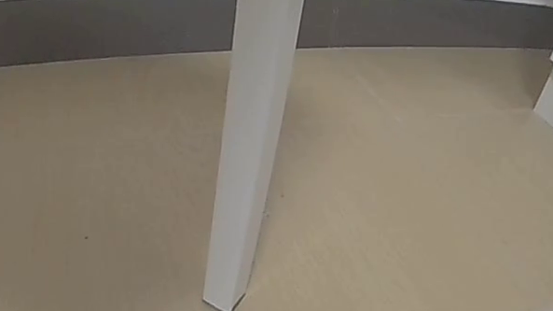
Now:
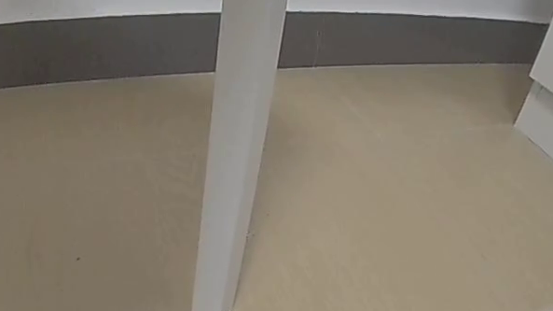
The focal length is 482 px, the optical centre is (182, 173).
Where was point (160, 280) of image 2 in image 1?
[171, 261]
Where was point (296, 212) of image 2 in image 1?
[311, 193]
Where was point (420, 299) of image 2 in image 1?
[439, 284]
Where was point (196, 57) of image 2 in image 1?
[210, 36]
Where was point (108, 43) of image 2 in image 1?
[119, 20]
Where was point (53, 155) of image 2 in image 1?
[62, 133]
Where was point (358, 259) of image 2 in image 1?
[376, 242]
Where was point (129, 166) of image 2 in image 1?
[139, 144]
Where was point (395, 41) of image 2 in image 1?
[413, 22]
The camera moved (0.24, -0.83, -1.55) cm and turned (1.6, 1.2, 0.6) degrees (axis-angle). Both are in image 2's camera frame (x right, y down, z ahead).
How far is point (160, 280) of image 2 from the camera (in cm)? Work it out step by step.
Match in image 1: (171, 261)
Lens distortion: small
Corrected for the turn = (171, 261) rotated by (-1.6, -1.2, -0.6) degrees = (162, 275)
Shift in y = 275 − 280 = -5 px, too small to triangulate
Depth ≈ 40.8 cm
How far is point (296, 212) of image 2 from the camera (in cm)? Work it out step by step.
Match in image 1: (311, 193)
Lens distortion: small
Corrected for the turn = (311, 193) rotated by (-1.6, -1.2, -0.6) degrees = (301, 205)
Shift in y = 205 − 212 = -7 px, too small to triangulate
Depth ≈ 48.4 cm
